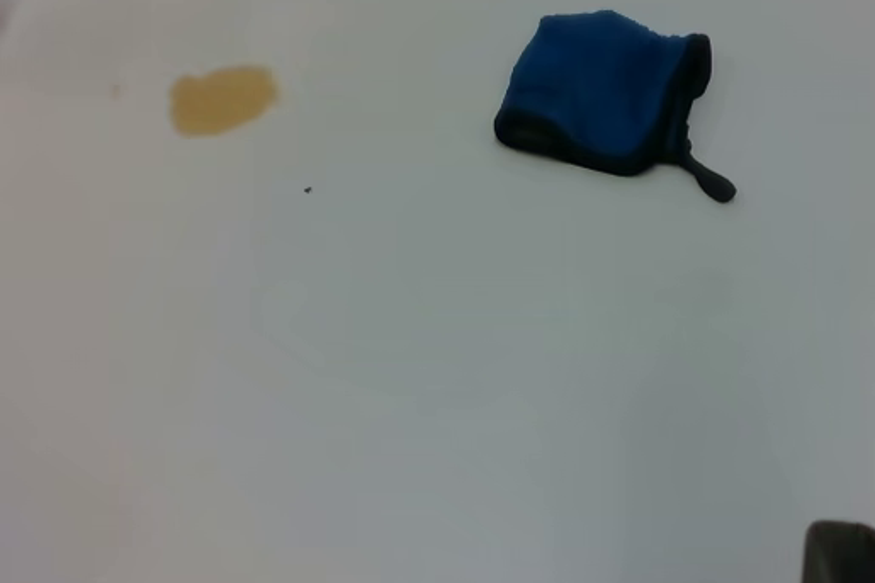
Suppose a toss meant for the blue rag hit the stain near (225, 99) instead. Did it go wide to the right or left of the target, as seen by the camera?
left
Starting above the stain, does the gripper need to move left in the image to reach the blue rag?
no
